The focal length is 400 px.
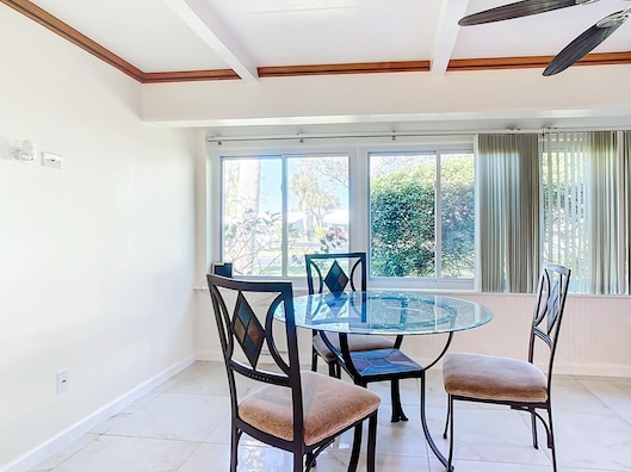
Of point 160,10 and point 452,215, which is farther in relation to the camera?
point 452,215

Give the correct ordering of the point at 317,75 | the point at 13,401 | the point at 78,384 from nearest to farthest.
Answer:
1. the point at 13,401
2. the point at 78,384
3. the point at 317,75

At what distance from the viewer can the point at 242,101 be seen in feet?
9.49

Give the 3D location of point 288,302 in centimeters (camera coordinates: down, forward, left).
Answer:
(24, 146, 10)

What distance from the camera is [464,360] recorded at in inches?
85.6

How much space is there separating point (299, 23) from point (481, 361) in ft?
6.90

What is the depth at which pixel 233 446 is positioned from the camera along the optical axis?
1718 millimetres

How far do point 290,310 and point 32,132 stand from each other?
1.67 meters

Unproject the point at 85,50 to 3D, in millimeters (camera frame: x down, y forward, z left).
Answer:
(-1108, 2376, 1376)

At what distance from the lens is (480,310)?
2273 mm

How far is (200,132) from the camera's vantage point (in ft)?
12.3

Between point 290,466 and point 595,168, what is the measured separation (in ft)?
10.7

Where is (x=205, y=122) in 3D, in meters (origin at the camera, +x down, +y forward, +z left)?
(-0.85, 2.97, 0.82)

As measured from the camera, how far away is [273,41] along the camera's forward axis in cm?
241

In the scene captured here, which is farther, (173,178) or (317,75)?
(173,178)

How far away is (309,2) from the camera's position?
199cm

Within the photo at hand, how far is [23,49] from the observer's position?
1.98 meters

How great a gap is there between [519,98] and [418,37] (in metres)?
0.84

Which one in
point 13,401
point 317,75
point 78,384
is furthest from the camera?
point 317,75

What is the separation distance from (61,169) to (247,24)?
1315 mm

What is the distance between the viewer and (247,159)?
392cm

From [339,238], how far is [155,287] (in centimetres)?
167

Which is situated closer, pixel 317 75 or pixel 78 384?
pixel 78 384
